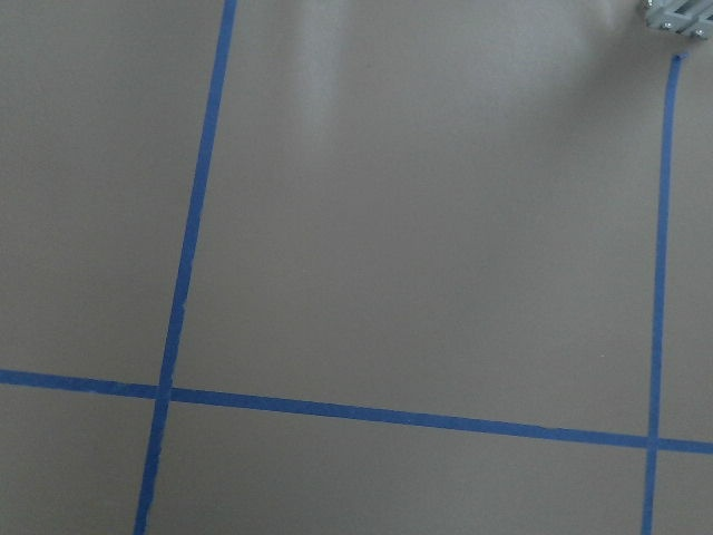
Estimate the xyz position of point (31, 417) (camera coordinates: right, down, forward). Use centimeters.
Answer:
(-23.3, 10.5, 37.0)

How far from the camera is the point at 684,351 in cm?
44.8

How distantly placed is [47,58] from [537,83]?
1.316 ft

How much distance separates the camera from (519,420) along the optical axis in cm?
42.1

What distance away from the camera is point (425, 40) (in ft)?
1.46

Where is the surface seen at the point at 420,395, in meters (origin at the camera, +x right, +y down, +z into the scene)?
(0.050, 0.099, 0.411)

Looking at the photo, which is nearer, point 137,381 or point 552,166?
point 137,381

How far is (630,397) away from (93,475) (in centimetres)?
42.7

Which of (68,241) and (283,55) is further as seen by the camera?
(283,55)

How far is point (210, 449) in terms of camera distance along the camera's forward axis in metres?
0.39

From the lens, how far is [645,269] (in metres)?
0.45

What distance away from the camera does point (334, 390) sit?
403 mm

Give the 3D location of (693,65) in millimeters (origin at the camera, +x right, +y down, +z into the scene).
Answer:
(311, -190, 477)

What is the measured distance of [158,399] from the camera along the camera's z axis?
1.258 feet

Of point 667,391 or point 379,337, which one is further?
point 667,391

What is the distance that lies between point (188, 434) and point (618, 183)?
16.23 inches

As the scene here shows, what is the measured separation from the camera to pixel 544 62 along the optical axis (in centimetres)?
45.7

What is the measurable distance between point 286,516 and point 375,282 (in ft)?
0.62

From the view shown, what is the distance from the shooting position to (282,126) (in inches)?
16.46

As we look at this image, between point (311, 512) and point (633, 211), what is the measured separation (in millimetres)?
368

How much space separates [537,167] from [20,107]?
0.42m
